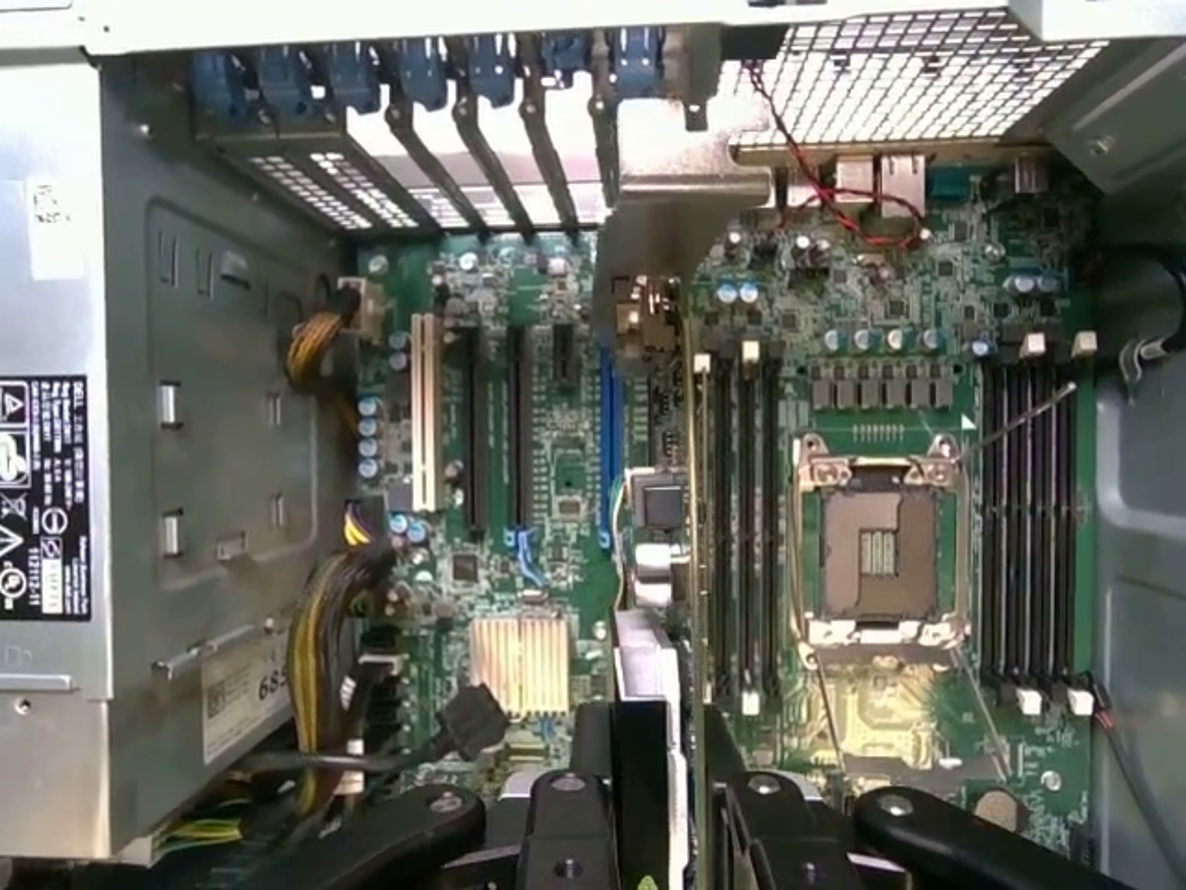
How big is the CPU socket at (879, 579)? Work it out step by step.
True size ≈ 8.3 cm
Endpoints: (879, 457), (879, 649)
Size in the image = 649 - 457 = 192 px
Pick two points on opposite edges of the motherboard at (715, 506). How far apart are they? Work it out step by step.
True size ≈ 31.4 cm
Endpoints: (354, 505), (1092, 509)
Size in the image = √((1092 - 354)² + (509 - 505)²) = 738 px
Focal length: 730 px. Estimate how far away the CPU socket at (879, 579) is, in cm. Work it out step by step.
Depth = focal length × true size / size in the image = 730 × 8.3 / 192 = 31.6 cm
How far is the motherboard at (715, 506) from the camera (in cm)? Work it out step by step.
Depth = focal length × true size / size in the image = 730 × 31.4 / 738 = 31.1 cm
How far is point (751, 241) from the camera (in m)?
0.318
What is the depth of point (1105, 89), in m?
0.225
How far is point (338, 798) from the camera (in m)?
0.286
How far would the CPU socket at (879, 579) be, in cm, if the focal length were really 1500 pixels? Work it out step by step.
Depth = focal length × true size / size in the image = 1500 × 8.3 / 192 = 64.8 cm
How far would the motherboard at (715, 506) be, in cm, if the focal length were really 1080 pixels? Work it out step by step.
Depth = focal length × true size / size in the image = 1080 × 31.4 / 738 = 46.0 cm
